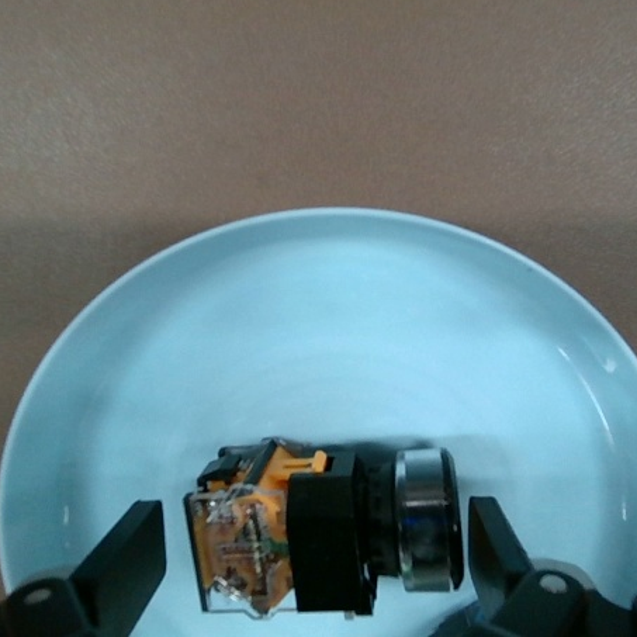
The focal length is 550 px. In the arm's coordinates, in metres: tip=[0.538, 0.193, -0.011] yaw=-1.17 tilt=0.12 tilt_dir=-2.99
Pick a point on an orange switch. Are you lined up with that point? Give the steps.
Orange switch: pixel (321, 526)
Spot straight below the gripper: (318, 511)
Gap right in the picture ≈ 0.003 m
Gap up in the picture ≈ 0.016 m (measured in the arm's xy plane; from this camera angle, the point appears below the landing spot)
Picture right, in the arm's axes = (cos(yaw), sin(yaw)) = (cos(-1.17), sin(-1.17)) = (0.390, -0.921)
Picture up, in the arm's axes = (-sin(yaw), cos(yaw)) = (0.921, 0.390)
Move = gap right * picture right + gap up * picture up = 0.003 * (0.390, -0.921) + 0.016 * (0.921, 0.390) = (0.016, 0.003) m
Target = tip + move = (0.538, 0.193) + (0.016, 0.003) = (0.554, 0.196) m
Length of the move = sqrt(0.016^2 + 0.003^2) = 0.016 m
Lined up (within 0.02 m)? 0.016 < 0.02, so yes
